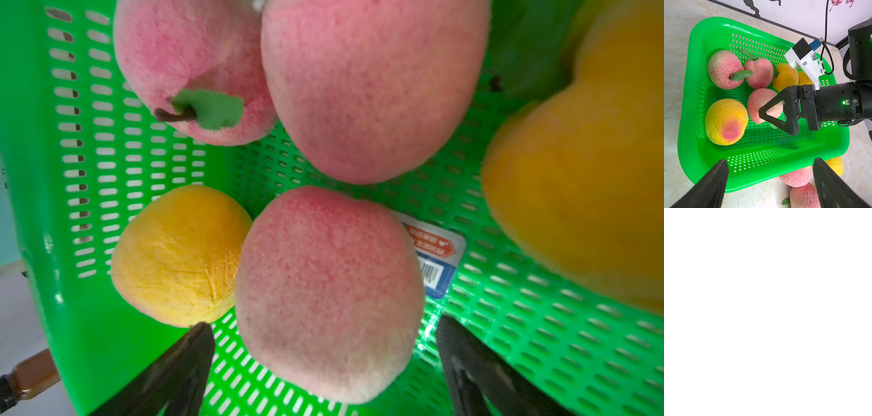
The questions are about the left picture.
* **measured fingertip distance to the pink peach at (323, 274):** 3.6cm
